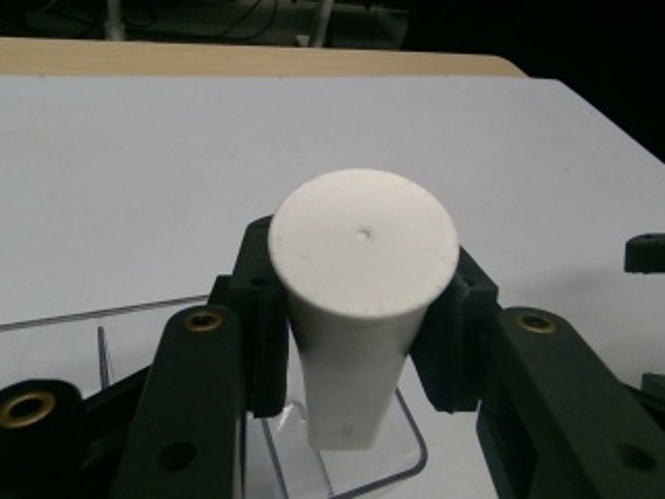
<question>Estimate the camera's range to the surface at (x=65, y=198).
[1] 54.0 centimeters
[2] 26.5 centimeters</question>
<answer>2</answer>
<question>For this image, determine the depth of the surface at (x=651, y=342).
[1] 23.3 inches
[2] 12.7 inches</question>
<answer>2</answer>
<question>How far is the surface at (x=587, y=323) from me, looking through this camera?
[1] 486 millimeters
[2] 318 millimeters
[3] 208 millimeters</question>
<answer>2</answer>
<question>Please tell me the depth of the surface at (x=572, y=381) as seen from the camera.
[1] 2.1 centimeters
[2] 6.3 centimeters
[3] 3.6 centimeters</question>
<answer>2</answer>
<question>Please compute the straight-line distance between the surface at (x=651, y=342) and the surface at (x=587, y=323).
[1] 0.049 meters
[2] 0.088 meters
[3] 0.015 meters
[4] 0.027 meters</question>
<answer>1</answer>
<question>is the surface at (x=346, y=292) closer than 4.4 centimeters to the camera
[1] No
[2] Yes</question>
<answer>1</answer>
